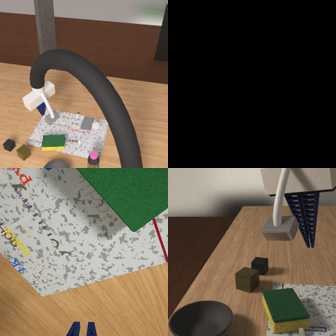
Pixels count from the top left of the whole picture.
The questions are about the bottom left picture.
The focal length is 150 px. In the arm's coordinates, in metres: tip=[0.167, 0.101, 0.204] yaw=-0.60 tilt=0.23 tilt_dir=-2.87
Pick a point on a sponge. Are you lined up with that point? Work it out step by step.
Sponge: pixel (139, 186)
Spot straight below the gripper: (109, 235)
Offset right in the image ≈ 0.027 m
Offset up in the image ≈ 0.061 m
Image right, in the arm's axes = (cos(yaw), sin(yaw)) = (cos(-0.60), sin(-0.60)) = (0.825, -0.565)
Image up, in the arm's axes = (-sin(yaw), cos(yaw)) = (0.565, 0.825)
Move = offset right × image right + offset up × image up = 0.027 × (0.825, -0.565) + 0.061 × (0.565, 0.825) = (0.057, 0.035) m
Goal = tip + move = (0.167, 0.101) + (0.057, 0.035) = (0.224, 0.136) m
Distance to move = √(0.057² + 0.035²) = 0.067 m
Lined up (within 0.02 m)? 0.067 ≥ 0.02, so no
